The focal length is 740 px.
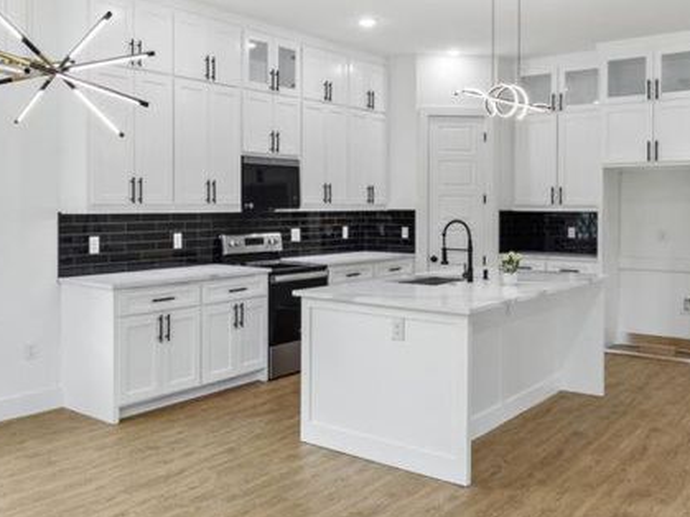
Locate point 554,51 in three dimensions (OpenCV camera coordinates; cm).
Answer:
(207, -207, 744)

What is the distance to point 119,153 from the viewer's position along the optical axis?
16.3 feet

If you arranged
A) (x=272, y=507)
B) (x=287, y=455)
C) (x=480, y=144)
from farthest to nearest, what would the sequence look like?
(x=480, y=144)
(x=287, y=455)
(x=272, y=507)

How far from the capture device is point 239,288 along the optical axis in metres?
5.57

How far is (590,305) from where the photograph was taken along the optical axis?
558cm

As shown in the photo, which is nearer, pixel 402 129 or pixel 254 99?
pixel 254 99

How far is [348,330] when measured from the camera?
4208 mm

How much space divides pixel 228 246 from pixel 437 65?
2986mm

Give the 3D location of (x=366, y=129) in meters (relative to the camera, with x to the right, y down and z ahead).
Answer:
(0.20, -1.29, 7.32)

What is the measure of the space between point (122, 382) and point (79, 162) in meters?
1.47

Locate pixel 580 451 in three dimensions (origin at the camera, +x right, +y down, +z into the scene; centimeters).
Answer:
(132, 108, 442)

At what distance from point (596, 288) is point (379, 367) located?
84.9 inches

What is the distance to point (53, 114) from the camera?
16.0 ft

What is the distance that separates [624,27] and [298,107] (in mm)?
2876

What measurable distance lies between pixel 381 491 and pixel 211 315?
6.81ft

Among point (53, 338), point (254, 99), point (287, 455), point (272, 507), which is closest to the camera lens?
point (272, 507)

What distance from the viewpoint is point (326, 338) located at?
4307 millimetres

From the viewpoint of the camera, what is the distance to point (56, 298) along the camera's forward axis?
500 centimetres

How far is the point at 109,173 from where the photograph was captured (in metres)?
4.93

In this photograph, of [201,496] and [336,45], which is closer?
[201,496]

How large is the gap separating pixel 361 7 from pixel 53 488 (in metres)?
4.01

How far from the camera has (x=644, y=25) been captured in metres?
6.36

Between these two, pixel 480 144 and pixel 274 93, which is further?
pixel 480 144
